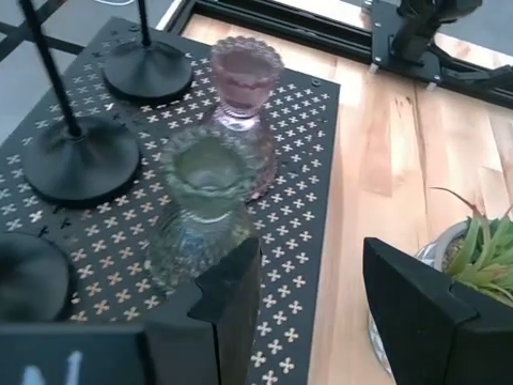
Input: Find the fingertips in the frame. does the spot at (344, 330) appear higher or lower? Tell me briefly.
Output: In the frame, the spot at (344, 330) appears lower than the fingertips.
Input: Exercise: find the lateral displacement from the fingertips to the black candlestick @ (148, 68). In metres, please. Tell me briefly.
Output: 0.115 metres left, roughly.
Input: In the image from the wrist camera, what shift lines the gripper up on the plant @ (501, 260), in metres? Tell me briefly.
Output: Go 0.132 metres right and 0.060 metres down.
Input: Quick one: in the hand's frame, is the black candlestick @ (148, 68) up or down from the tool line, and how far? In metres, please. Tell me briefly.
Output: Go 0.057 metres up.
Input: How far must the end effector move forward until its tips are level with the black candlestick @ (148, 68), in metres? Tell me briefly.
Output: Approximately 0.186 metres.
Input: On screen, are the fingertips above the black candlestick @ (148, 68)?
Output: No.
